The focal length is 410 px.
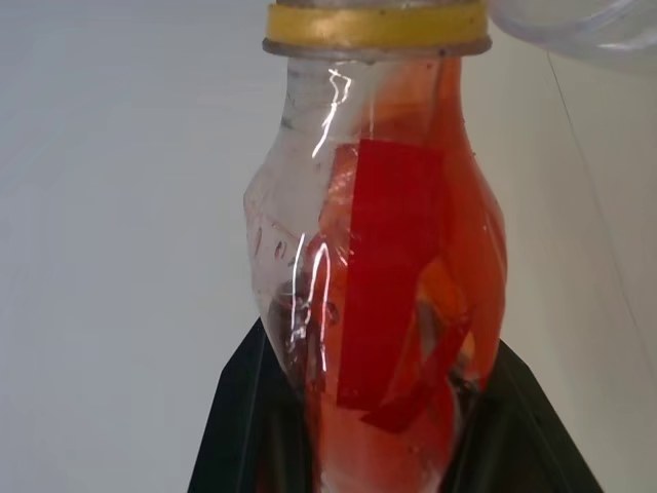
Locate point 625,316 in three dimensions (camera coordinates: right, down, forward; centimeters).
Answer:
(17.6, 4.1, 23.6)

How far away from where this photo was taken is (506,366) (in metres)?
0.071

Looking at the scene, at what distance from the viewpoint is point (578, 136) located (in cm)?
25.4

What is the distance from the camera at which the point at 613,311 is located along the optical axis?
0.242m

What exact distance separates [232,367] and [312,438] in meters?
0.018

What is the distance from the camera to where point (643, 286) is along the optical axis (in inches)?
8.92

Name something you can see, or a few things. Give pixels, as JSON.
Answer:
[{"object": "red drink", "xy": [411, 308]}]

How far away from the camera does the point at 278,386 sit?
6.4 cm

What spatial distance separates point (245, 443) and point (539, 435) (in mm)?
45

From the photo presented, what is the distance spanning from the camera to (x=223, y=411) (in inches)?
2.41

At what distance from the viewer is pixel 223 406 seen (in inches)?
2.45

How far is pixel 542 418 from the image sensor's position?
65 mm

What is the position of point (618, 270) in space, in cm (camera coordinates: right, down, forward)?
(17.3, 1.3, 23.8)
